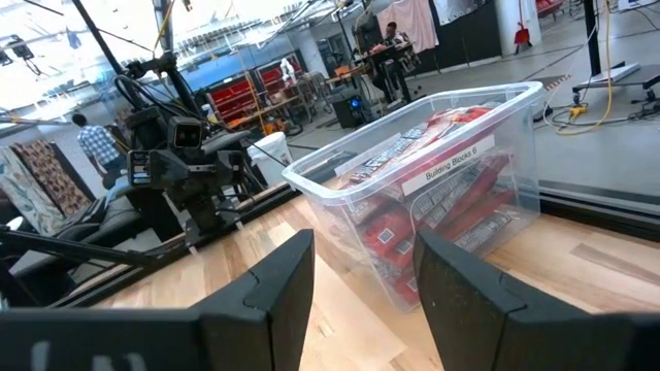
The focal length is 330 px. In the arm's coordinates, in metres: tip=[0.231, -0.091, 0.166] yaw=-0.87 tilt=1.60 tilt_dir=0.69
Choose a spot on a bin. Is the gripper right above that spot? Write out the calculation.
Bin: at (434, 173)
Going straight down, the gripper lands: below the image
Gap right in the image ≈ 0.065 m
Gap up in the image ≈ 0.195 m
Image right, in the arm's axes = (cos(yaw), sin(yaw)) = (cos(-0.87), sin(-0.87)) = (0.645, -0.764)
Image up, in the arm's axes = (-sin(yaw), cos(yaw)) = (0.764, 0.645)
Move = gap right · image right + gap up · image up = 0.065 · (0.645, -0.764) + 0.195 · (0.764, 0.645) = (0.191, 0.076) m
New position = tip + move = (0.231, -0.091) + (0.191, 0.076) = (0.422, -0.015) m
Distance to move = √(0.191² + 0.076²) = 0.206 m
Lined up (within 0.02 m)? 0.206 ≥ 0.02, so no
